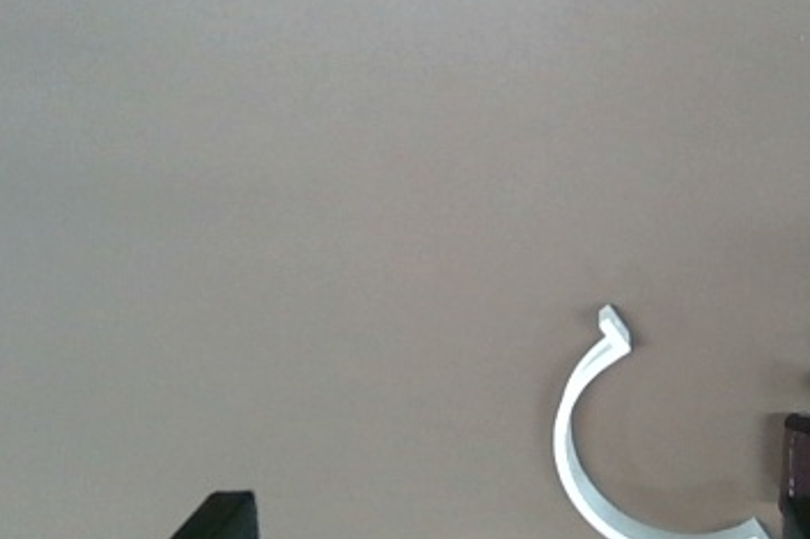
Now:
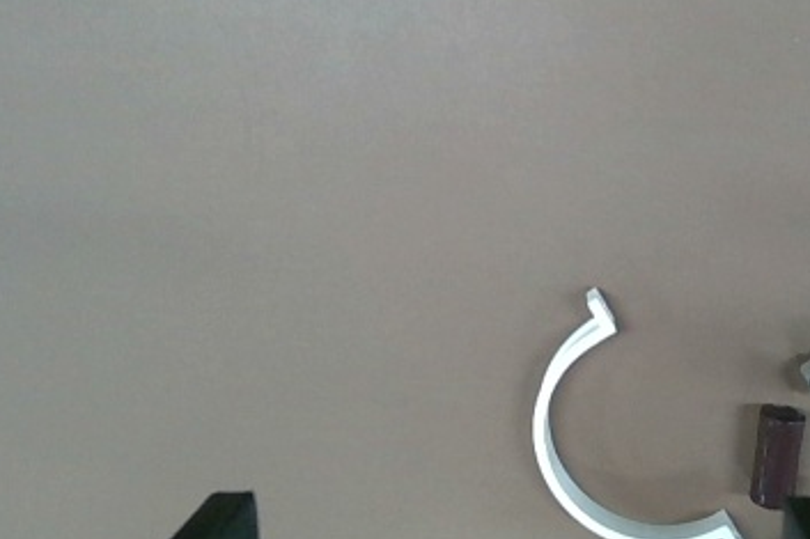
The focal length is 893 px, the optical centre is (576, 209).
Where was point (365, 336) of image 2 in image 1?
[383, 358]
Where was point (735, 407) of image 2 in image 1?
[760, 416]
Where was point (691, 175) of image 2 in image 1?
[701, 184]
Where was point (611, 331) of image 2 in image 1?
[627, 349]
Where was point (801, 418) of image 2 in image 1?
out of view
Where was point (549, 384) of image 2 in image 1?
[569, 399]
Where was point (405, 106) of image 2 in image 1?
[402, 128]
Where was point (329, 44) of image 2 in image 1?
[322, 70]
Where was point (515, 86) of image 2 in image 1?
[512, 101]
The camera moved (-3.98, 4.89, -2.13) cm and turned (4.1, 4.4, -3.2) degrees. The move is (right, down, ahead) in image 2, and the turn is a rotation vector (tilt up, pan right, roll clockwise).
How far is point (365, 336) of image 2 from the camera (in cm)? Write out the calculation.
Match in image 1: (383, 358)
Lens distortion: small
Without the rotation = (383, 358) rotated by (-4.1, -4.4, 3.2) degrees = (296, 415)
Disparity in y = 415 − 336 = 79 px
Pixels from centre = 415 − 209 = 206 px
Depth = (focal length × move down − pixels from centre × move ahead) ÷ disparity = (893 × 4.89 − 206 × (-2.13)) ÷ 79 = (4366.77 − (-438.78)) ÷ 79 = 4805.55 ÷ 79 = 60.8 cm
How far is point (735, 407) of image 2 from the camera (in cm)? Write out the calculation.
Match in image 1: (760, 416)
Lens distortion: small
Without the rotation = (760, 416) rotated by (-4.1, -4.4, 3.2) degrees = (679, 490)
Disparity in y = 490 − 407 = 83 px
Pixels from centre = 490 − 209 = 281 px
Depth = (focal length × move down − pixels from centre × move ahead) ÷ disparity = (893 × 4.89 − 281 × (-2.13)) ÷ 83 = (4366.77 − (-598.53)) ÷ 83 = 4965.3 ÷ 83 = 59.8 cm
